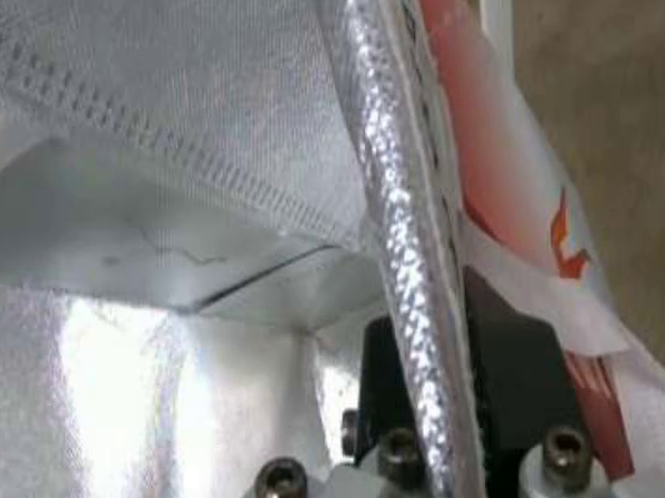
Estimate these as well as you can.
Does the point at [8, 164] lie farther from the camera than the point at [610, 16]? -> no
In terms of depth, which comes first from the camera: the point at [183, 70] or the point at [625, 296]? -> the point at [183, 70]
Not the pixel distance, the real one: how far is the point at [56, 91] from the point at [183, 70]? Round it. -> ~0.03 meters
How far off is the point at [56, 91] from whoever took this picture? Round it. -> ~0.15 meters
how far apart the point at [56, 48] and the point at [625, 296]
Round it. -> ~0.82 meters
